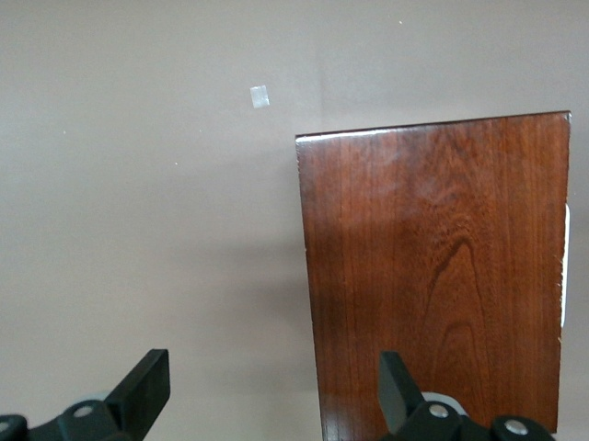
### The point at 325,405 and the point at 283,316: which of them is farther from the lens?
the point at 283,316

### Could you tell me how far apart the point at 71,96 and the point at 576,71 really are? (Unit: m)
around 0.754 metres

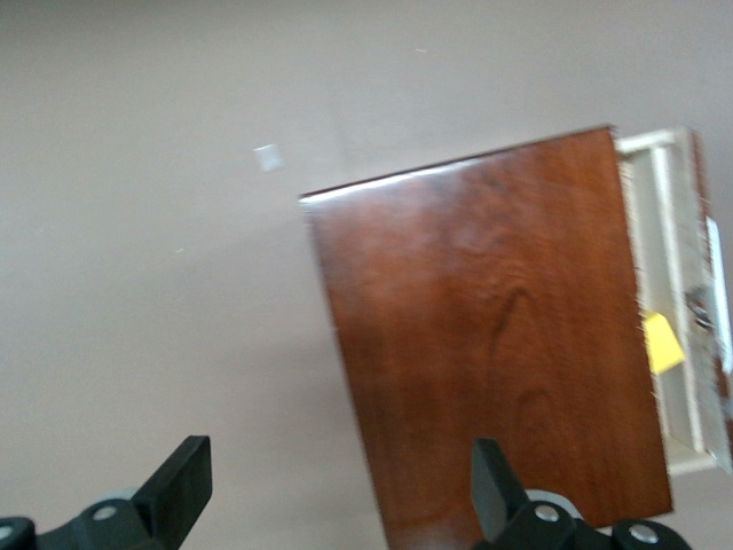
### The point at 115,528 and the point at 560,485: which of them is farther from the lens?
the point at 560,485

### Could you tell me how far apart the point at 596,504 and the point at 616,18 really are? (Unit: m)
around 0.546 metres

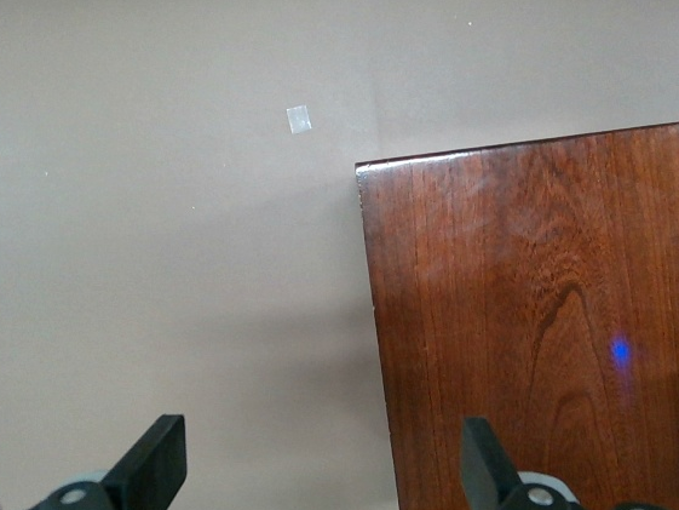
### The point at 652,366 and the point at 264,416: which of them is farther from the lens?
the point at 264,416

### Could you tell me how far apart the point at 73,368 and the point at 579,200 really are? (Unit: m)
around 0.613 metres

